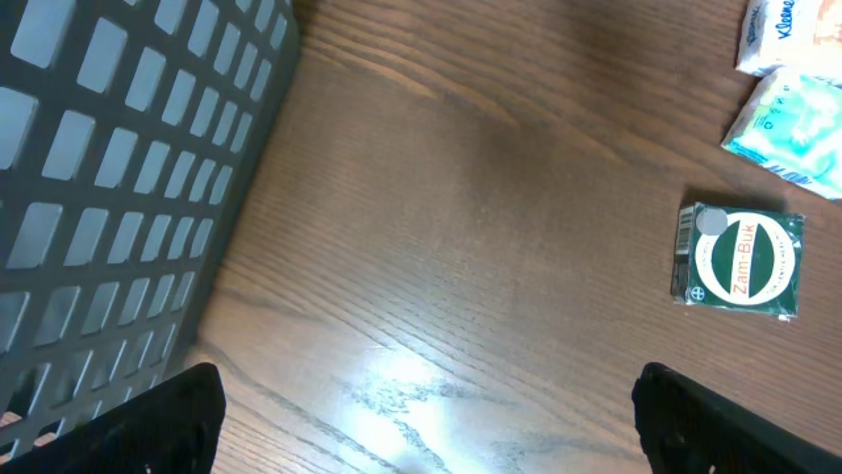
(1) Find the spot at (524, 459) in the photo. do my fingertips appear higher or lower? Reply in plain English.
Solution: In the photo, the fingertips appear higher than the spot at (524, 459).
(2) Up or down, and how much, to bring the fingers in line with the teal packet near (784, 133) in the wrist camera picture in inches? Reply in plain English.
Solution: In the end effector frame, the vertical misalignment between the approach axis and the teal packet near (784, 133) is 0.7 inches up.
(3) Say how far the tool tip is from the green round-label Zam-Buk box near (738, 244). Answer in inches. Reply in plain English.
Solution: The straight-line distance between the gripper tips and the green round-label Zam-Buk box near (738, 244) is 9.9 inches.
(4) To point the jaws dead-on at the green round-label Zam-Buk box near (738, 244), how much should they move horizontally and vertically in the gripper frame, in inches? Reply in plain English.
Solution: The alignment correction needed for the green round-label Zam-Buk box near (738, 244) in the gripper's frame is 7.5 inches to the right and 1.7 inches down.
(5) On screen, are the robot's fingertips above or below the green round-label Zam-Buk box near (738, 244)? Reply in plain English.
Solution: In the photo, the robot's fingertips are below the green round-label Zam-Buk box near (738, 244).
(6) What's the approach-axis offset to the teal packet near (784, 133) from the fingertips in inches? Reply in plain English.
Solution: The approach depth from the fingertips to the teal packet near (784, 133) is about 7.3 inches.
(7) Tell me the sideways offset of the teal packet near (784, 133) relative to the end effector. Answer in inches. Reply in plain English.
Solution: The arm's lateral step to align the jaws with the teal packet near (784, 133) is 8.5 inches to the right.
